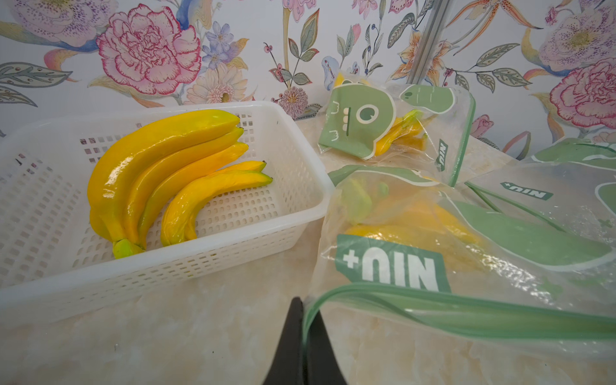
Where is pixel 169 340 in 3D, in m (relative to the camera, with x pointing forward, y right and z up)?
(0.221, -0.140, -0.140)

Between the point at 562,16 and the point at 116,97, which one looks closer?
the point at 116,97

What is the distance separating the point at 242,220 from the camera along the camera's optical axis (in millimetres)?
328

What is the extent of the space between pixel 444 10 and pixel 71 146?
3.006ft

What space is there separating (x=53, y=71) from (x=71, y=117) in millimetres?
104

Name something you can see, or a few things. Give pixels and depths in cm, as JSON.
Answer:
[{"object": "white basket", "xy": [298, 186], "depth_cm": 30.1}]

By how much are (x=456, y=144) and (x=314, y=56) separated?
14.55 inches

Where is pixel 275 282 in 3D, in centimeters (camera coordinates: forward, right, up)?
(27.2, -4.0, -10.4)

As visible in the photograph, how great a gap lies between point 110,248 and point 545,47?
91.0cm

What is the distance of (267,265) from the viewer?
28.6cm

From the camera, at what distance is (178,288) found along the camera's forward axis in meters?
0.256

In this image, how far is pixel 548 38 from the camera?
1.610ft

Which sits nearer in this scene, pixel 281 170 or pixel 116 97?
pixel 281 170

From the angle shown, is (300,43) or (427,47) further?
(427,47)

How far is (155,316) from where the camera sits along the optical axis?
0.768 ft

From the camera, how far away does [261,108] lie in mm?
367

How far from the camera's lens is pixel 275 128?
357 millimetres

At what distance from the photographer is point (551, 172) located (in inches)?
16.07
